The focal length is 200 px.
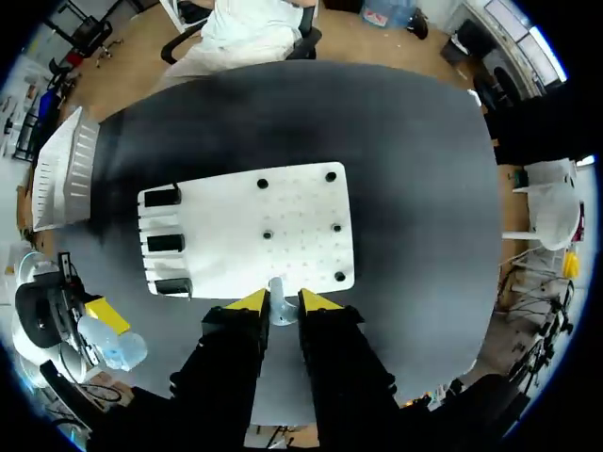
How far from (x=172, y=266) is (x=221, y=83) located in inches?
11.18

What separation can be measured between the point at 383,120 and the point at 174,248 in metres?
0.331

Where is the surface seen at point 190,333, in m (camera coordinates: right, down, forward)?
(-0.155, 0.178, 0.244)

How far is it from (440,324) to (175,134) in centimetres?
53.6

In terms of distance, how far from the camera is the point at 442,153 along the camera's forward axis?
23.9 cm

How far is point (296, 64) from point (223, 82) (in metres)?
0.116

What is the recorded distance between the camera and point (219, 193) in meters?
0.236

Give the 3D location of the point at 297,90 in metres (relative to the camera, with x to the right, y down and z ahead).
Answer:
(0.009, -0.183, 0.241)

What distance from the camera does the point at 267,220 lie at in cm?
23.5

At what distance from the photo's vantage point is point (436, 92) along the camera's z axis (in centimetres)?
23.9

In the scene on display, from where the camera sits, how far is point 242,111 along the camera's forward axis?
243mm

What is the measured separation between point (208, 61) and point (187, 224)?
611mm

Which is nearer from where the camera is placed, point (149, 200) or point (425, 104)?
point (149, 200)

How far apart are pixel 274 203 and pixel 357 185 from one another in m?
0.107

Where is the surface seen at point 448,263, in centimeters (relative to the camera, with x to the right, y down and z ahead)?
(25.0, 6.9, 23.9)

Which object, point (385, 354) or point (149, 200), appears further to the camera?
point (385, 354)

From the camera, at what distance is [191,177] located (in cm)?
24.4

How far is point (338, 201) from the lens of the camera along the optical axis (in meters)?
0.234

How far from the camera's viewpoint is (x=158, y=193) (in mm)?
216

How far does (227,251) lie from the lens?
23.6cm
